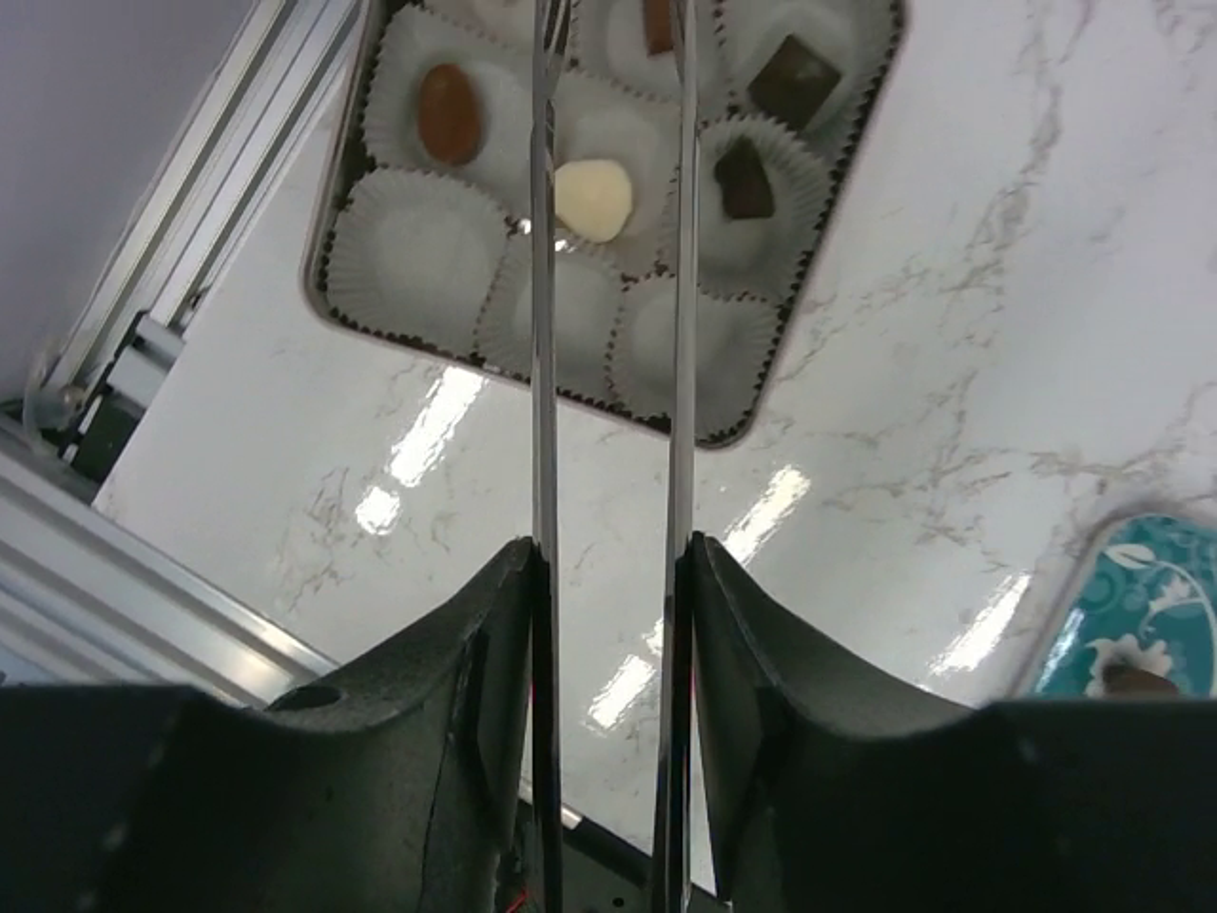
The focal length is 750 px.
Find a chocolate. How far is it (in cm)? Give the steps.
Position in the image: (792, 86)
Edges: (770, 114), (816, 56)
Size in the image = √((816 - 770)² + (114 - 56)²) = 74 px
Real size ≈ 2.7 cm
Distance = focal length · real size / size in the image = 750 · 2.7 / 74 = 27.4 cm
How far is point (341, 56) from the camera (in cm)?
32.6
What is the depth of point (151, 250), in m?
0.357
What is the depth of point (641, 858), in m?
0.404
